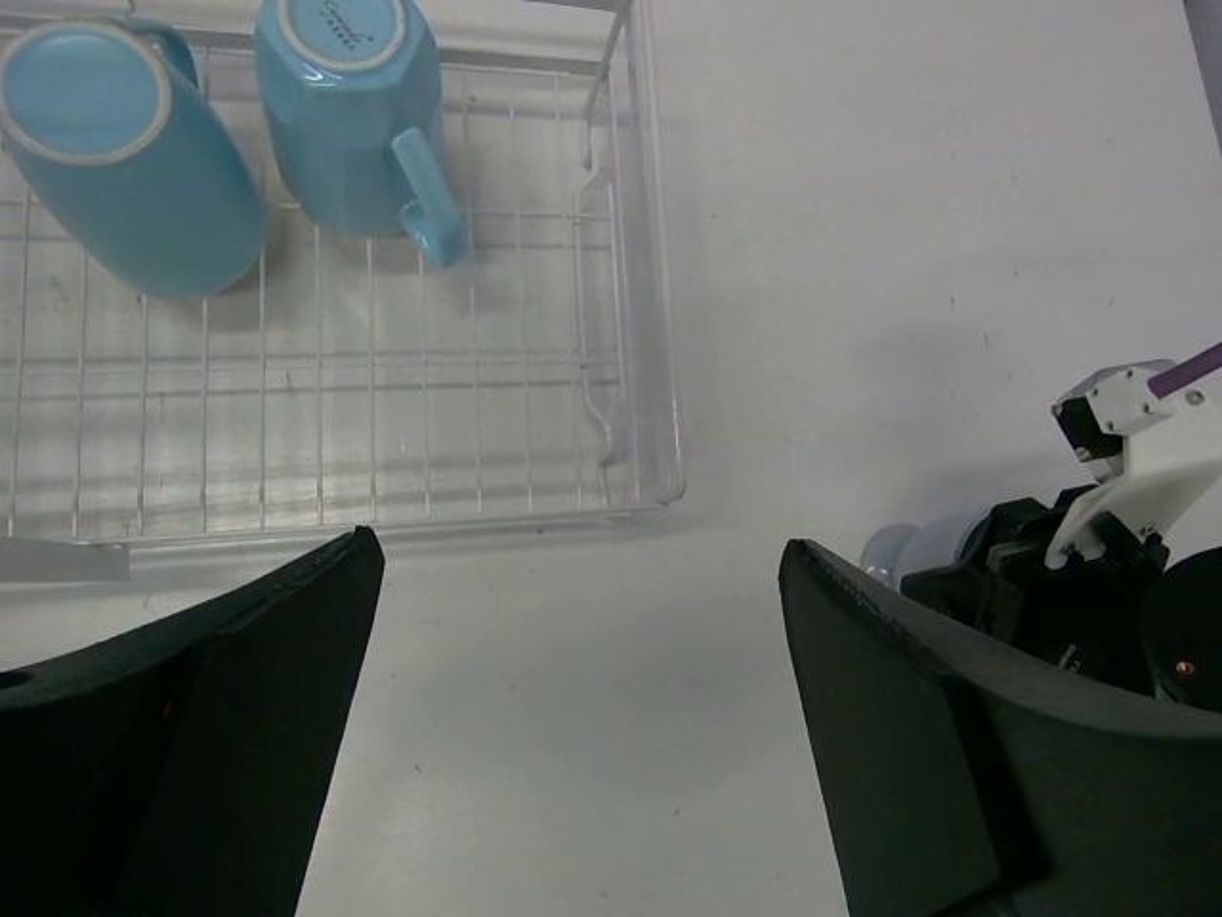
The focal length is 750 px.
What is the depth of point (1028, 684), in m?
0.079
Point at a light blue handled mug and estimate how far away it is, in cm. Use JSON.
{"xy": [117, 142], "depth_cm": 26.6}
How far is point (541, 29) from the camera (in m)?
0.478
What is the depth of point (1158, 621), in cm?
21.6
